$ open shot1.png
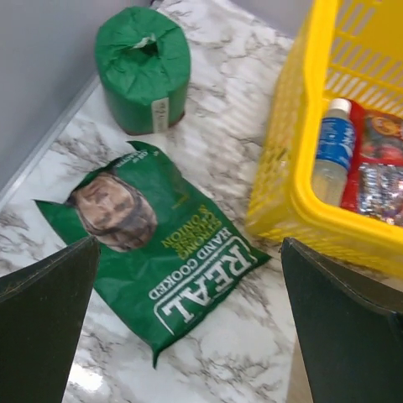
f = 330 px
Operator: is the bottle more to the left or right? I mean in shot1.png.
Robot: right
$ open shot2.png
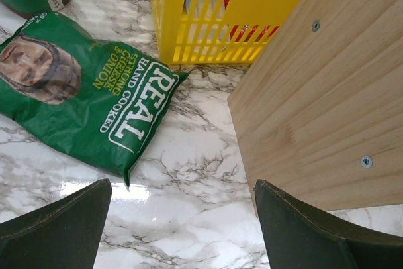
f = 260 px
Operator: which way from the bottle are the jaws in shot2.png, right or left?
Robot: right
